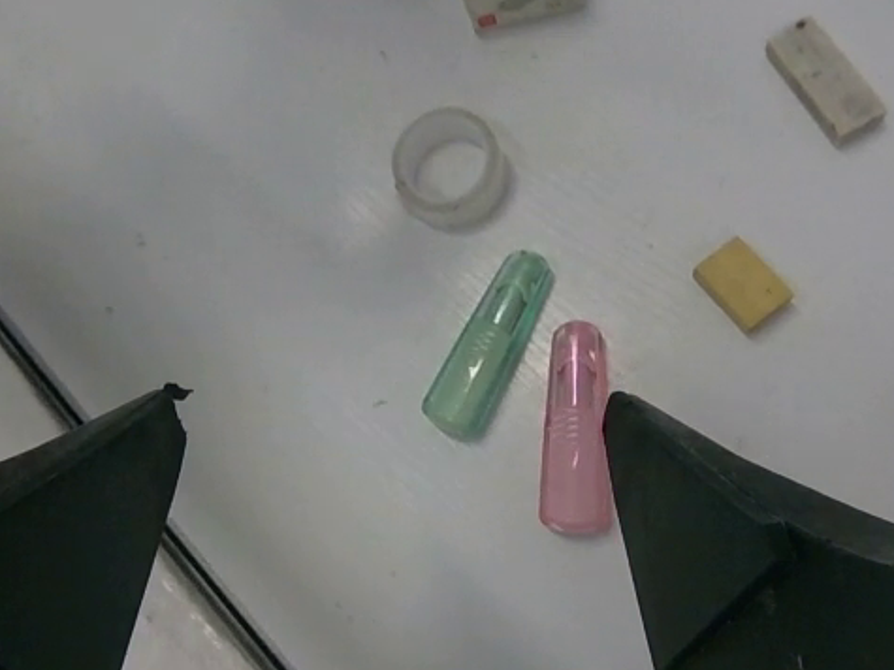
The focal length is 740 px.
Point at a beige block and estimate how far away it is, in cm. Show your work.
Location: (744, 285)
Endpoints: (713, 253), (771, 315)
Size in pixels = sqrt((771 - 713)^2 + (315 - 253)^2) = 85 px
True size ≈ 3.2 cm
Depth = focal length * true size / size in pixels = 740 * 3.2 / 85 = 27.9 cm
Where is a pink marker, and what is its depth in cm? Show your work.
Location: (576, 490)
Endpoints: (574, 322), (574, 533)
Size in pixels = 533 - 322 = 211 px
True size ≈ 8.4 cm
Depth = focal length * true size / size in pixels = 740 * 8.4 / 211 = 29.5 cm
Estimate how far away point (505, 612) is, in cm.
29.4
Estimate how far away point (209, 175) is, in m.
0.388
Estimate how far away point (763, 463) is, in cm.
28.0
